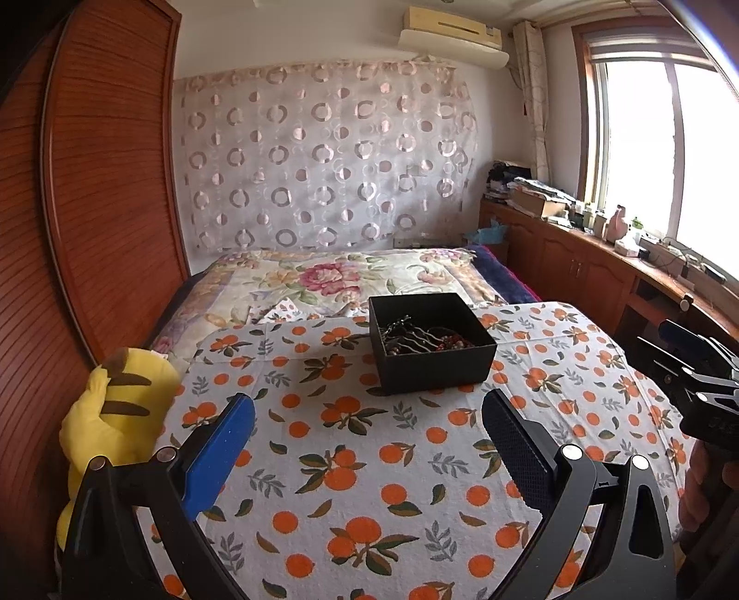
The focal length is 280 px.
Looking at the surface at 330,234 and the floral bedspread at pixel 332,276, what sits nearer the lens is the floral bedspread at pixel 332,276.
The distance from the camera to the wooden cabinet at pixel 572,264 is 1.30 m.
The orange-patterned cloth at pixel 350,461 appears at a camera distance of 0.23 m.
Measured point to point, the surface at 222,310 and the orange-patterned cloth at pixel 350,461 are 0.84 m apart.
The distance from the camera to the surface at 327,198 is 1.99 m.
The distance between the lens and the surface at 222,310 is 0.89 m.
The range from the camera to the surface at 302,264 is 1.34 m.
